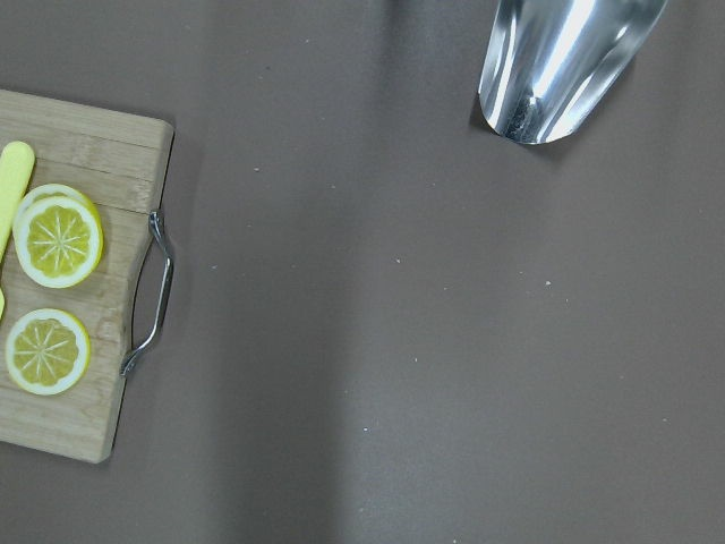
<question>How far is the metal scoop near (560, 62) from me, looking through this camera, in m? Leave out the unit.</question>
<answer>0.331</answer>
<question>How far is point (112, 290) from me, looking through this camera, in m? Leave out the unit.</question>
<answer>0.356</answer>
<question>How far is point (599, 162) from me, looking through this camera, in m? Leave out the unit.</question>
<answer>0.358</answer>
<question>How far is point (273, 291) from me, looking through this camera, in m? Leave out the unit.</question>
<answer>0.369</answer>
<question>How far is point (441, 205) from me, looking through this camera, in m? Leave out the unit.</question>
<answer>0.363</answer>
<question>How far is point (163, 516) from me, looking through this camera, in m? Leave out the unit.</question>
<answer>0.373</answer>
